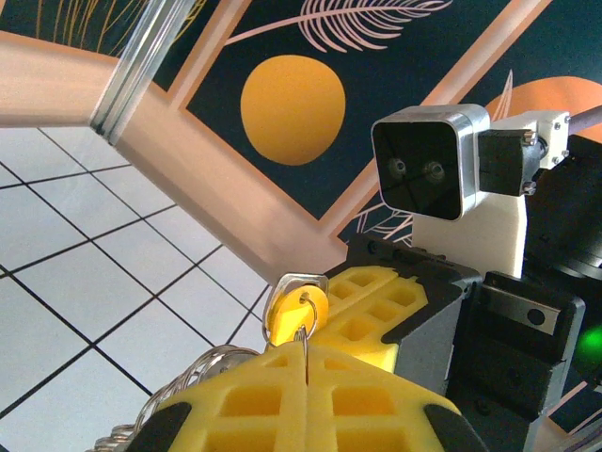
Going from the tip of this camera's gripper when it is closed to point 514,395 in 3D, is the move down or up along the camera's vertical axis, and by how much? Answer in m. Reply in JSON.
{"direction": "down", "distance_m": 0.028}

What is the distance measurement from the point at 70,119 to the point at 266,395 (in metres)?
0.688

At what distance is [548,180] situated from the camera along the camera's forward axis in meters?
0.191

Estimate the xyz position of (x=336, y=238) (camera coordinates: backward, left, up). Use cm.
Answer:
(-66.1, -6.6, -1.9)

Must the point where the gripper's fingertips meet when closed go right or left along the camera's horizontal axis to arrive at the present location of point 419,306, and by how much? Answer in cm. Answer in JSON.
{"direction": "right", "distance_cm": 4.0}

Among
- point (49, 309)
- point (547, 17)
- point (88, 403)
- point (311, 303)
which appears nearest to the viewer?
point (311, 303)

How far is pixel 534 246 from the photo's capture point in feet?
0.632

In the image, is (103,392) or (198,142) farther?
(198,142)

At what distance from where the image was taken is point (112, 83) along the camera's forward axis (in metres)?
0.635

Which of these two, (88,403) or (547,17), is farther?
(547,17)

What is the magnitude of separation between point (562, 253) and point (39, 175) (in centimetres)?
53.1

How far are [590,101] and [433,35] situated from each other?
0.788 ft

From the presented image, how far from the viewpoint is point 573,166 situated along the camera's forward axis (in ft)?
0.599

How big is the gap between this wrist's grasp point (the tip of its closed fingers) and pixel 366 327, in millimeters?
36

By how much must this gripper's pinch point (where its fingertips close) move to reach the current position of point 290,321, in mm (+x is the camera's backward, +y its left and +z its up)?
(-20, 4, 6)

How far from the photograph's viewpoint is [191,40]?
619 mm

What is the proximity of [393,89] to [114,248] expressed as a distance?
0.458 meters

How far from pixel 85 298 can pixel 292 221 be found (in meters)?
0.372

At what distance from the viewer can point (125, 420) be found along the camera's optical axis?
1.007 feet

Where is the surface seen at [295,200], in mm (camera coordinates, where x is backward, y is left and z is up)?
(-658, 6, 49)

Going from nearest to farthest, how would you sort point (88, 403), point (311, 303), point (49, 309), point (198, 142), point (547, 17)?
point (311, 303) → point (88, 403) → point (49, 309) → point (547, 17) → point (198, 142)

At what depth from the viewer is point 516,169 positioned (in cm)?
13.3

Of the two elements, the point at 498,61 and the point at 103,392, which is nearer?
the point at 103,392

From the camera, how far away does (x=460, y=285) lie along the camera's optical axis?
0.454ft

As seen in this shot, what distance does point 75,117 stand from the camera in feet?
2.036

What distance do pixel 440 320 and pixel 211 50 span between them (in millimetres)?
623

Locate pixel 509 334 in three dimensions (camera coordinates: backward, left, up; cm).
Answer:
(-14.4, -8.2, -4.2)
